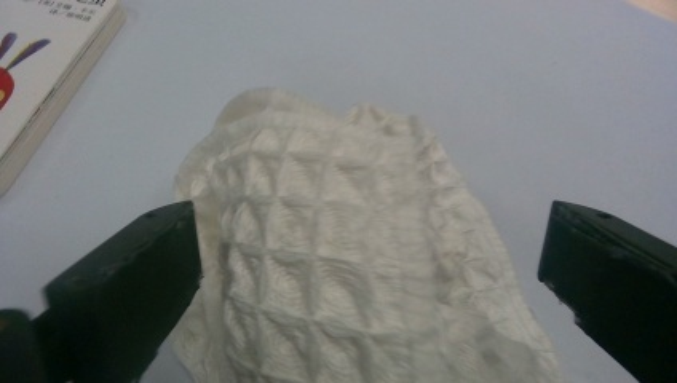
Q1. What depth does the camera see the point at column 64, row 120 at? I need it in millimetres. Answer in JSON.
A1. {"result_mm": 158}

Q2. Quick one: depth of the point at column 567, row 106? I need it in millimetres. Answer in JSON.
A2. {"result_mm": 193}

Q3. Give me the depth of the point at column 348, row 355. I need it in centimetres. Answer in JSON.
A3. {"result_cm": 7.0}

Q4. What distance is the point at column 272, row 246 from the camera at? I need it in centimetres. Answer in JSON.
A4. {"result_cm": 7.1}

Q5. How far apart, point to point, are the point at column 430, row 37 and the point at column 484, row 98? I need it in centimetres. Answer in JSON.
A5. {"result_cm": 5.4}

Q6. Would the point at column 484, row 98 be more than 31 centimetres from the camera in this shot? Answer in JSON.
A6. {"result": false}

